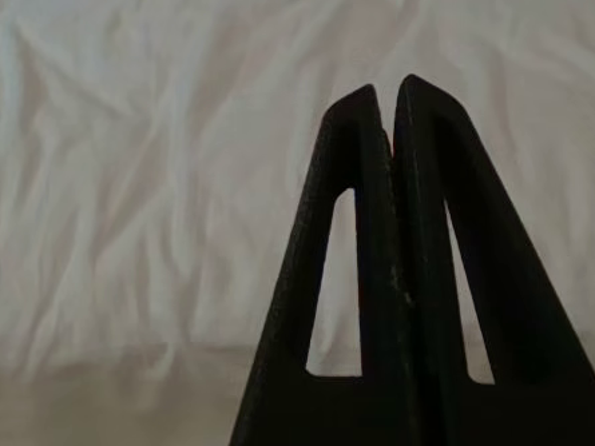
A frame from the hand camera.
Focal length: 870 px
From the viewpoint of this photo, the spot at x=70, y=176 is 49 cm away.
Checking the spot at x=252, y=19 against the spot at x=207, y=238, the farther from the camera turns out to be the spot at x=252, y=19.
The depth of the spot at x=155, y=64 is 55 cm.
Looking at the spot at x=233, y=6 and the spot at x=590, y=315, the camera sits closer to the spot at x=590, y=315.
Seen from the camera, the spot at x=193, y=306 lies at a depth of 46 cm.
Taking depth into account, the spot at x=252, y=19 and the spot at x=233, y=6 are 2 cm apart.
